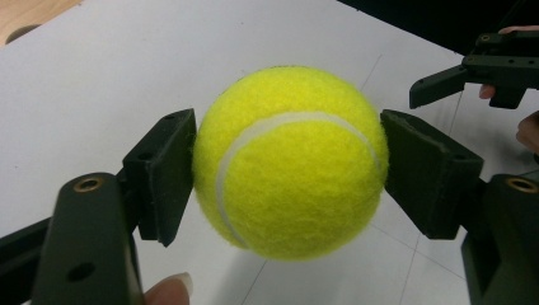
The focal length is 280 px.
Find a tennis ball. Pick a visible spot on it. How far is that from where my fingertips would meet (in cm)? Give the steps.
Where the fingertips would meet: pixel (281, 140), depth ≈ 10.8 cm
Tennis ball: pixel (290, 149), depth ≈ 7.8 cm
Ahead = object depth − fingertip depth = 7.8 − 10.8 = -3.0 cm
Right of the fingertips ≈ 0.1 cm
Down from the fingertips ≈ 0.4 cm
Straight-line distance = √(ahead² + right² + down²) = √((-3.0)² + 0.1² + 0.4²) = 3.0 cm
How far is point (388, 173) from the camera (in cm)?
10.3
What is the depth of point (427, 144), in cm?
8.3
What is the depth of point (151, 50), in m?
0.272
